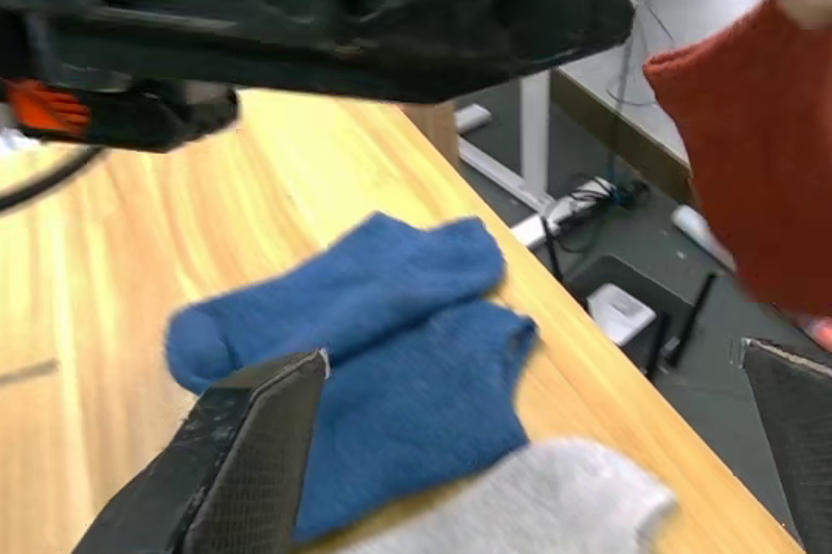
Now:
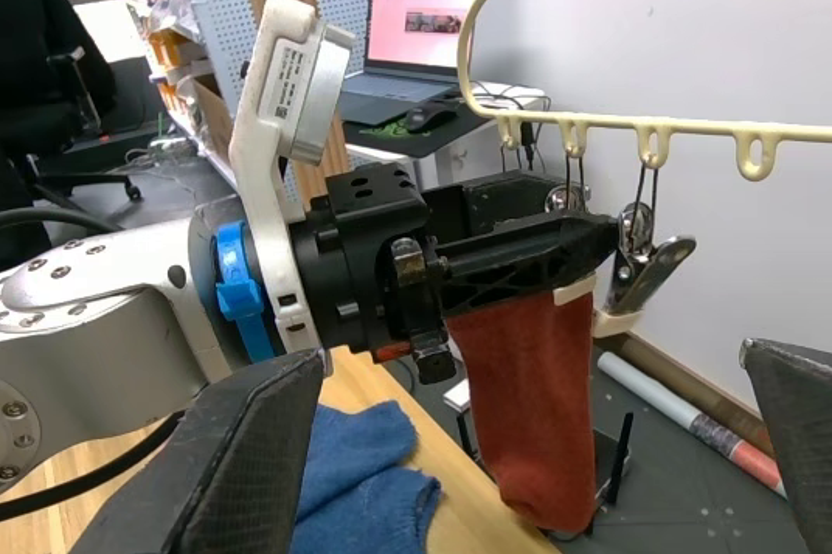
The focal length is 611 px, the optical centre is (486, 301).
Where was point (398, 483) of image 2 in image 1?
[481, 320]
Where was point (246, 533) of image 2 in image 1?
on the gripper
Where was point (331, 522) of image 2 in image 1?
[394, 359]
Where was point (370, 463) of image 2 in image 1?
[445, 291]
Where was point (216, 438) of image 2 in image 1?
on the gripper
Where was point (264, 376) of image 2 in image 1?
on the gripper
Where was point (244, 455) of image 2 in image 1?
on the gripper
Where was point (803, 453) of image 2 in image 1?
on the gripper
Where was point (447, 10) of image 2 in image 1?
out of view
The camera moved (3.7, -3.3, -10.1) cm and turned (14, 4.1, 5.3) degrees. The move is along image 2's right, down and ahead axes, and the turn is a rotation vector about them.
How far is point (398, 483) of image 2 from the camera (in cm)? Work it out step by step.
In image 1: (481, 320)
Lens distortion: small
Without the rotation = (481, 320) rotated by (-14, -4.1, -5.3) degrees = (445, 476)
Shift in x = 445 - 398 = 47 px
Pixels from centre = 445 - 486 = -41 px
Depth = (focal length * move right - pixels from centre * move ahead) / shift = (611 * 3.7 - (-41) * (-10.1)) / 47 = (2260.7 - 414.1) / 47 = 1846.6 / 47 = 39.3 cm
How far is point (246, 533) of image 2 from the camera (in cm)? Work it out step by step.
In image 1: it moves with the camera, so can't triangulate
Estimated depth: about 7.0 cm
